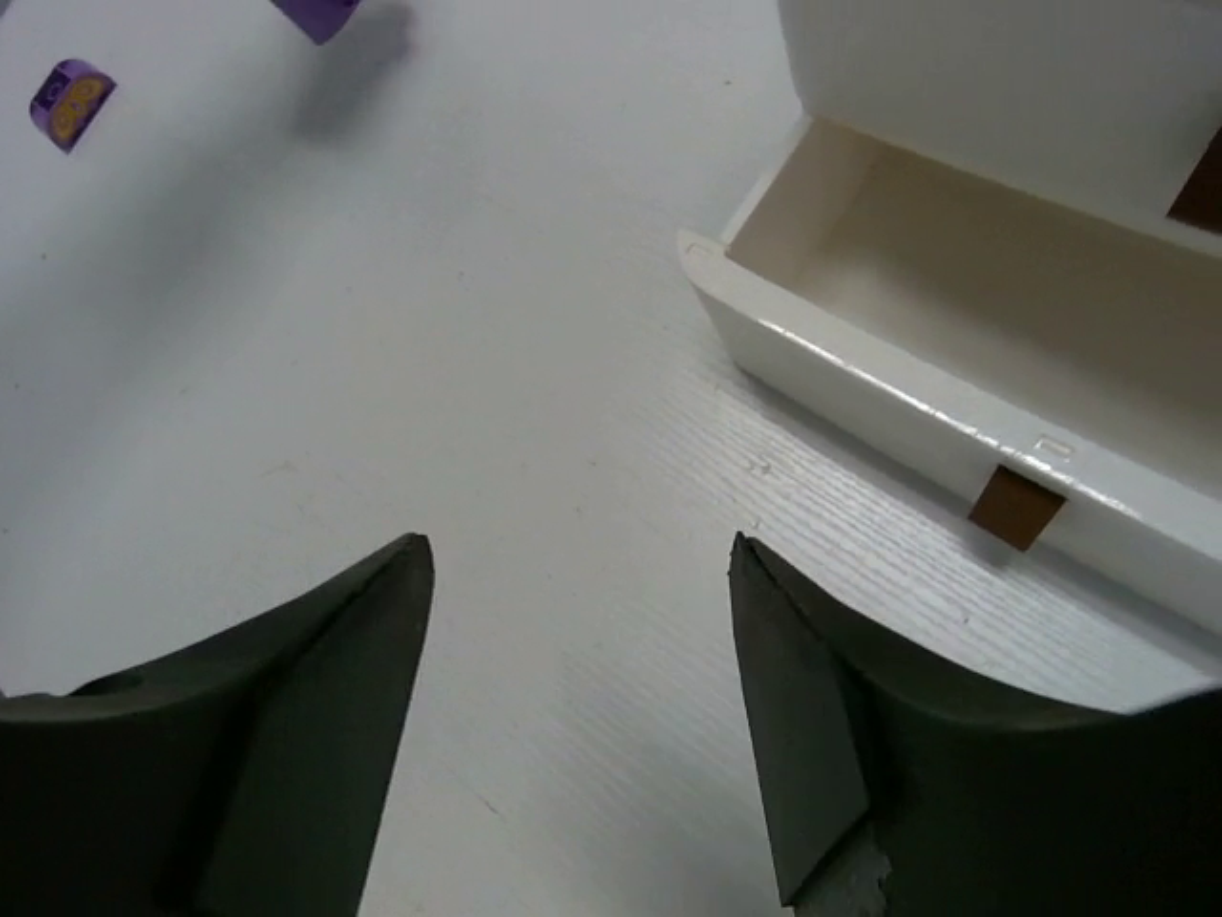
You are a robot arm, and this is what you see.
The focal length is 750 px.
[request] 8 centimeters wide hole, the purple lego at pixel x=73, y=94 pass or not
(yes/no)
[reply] yes
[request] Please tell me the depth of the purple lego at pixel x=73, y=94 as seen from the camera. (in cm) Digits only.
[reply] 52.9
